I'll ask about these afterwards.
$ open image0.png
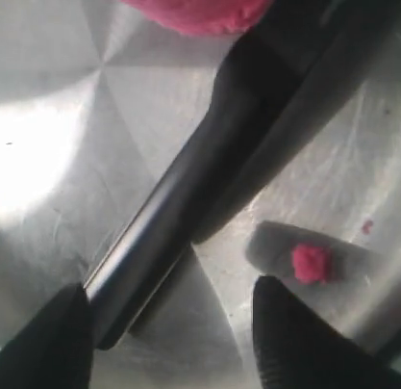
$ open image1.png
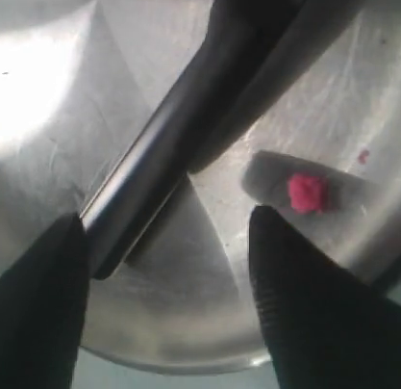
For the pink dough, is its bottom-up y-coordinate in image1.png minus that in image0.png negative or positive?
positive
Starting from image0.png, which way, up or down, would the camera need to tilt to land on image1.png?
down
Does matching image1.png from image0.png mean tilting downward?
yes
